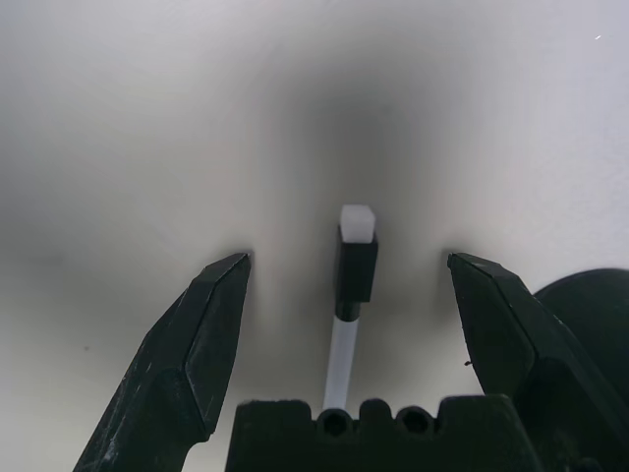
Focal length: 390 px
### Now determine: the pen at (356, 269) or the point at (600, 387), which is farther from the camera?
(A) the point at (600, 387)
(B) the pen at (356, 269)
B

### how far away is the point at (443, 313) from the camera in this shot
(A) 14.6 centimetres
(B) 48.1 centimetres
(C) 26.5 centimetres
A

### Roughly how far is the pen at (356, 269) from the point at (589, 19) in the actual scene?
(A) 4.2 centimetres
(B) 8.8 centimetres
(C) 18.5 centimetres
B

